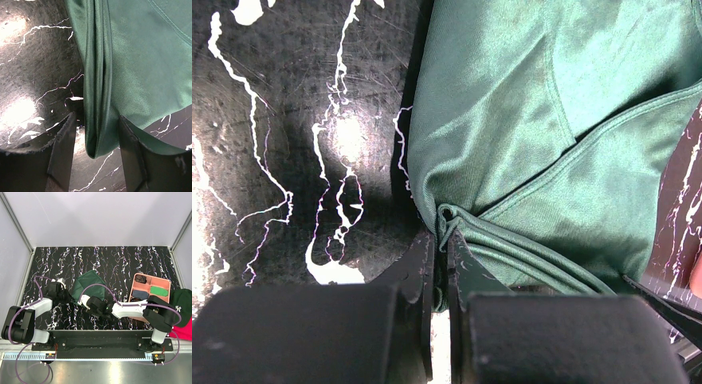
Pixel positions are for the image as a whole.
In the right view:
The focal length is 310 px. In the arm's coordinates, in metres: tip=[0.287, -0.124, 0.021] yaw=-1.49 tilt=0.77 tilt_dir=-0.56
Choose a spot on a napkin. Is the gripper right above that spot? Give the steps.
Napkin: at (510, 120)
Going straight down, the gripper lands at: (443, 235)
Error right in the picture ≈ 0.048 m
Error up in the picture ≈ 0.052 m
Picture right, in the arm's axes = (cos(yaw), sin(yaw)) = (cos(-1.49), sin(-1.49)) = (0.081, -0.997)
Picture up, in the arm's axes = (-sin(yaw), cos(yaw)) = (0.997, 0.081)
Move = error right × picture right + error up × picture up = 0.048 × (0.081, -0.997) + 0.052 × (0.997, 0.081) = (0.056, -0.044) m
Goal = tip + move = (0.287, -0.124) + (0.056, -0.044) = (0.343, -0.168) m
Distance to move = √(0.056² + (-0.044)²) = 0.071 m
Lined up (within 0.02 m)? 0.071 ≥ 0.02, so no
